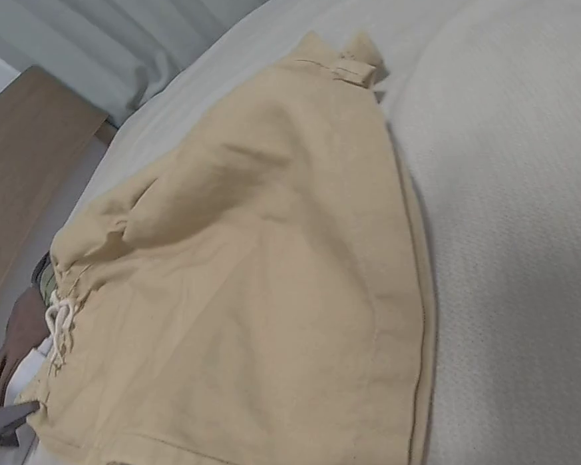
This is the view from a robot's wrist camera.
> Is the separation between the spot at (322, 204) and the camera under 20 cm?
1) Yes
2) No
1
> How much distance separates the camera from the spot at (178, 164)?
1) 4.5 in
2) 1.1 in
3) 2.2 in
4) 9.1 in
4
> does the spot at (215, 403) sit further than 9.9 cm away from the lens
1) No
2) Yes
2
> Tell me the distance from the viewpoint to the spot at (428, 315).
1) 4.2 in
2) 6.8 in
1
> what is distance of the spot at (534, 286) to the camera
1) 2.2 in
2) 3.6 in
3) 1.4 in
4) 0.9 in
2
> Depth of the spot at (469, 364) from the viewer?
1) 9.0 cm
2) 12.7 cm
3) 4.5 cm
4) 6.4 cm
1
